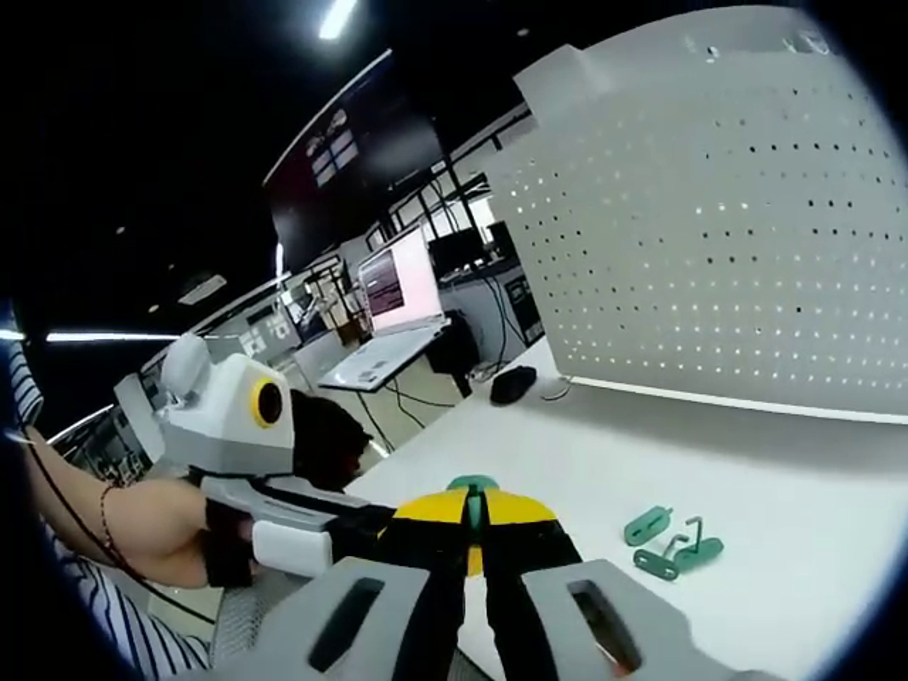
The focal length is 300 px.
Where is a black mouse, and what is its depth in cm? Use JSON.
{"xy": [512, 383], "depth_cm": 52.7}
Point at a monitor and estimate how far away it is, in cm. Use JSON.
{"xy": [395, 277], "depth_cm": 76.1}
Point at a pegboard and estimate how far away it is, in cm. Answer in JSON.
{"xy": [707, 219], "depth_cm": 20.4}
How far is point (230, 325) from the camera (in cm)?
437.9
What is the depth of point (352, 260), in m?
4.72
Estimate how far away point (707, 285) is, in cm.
23.7
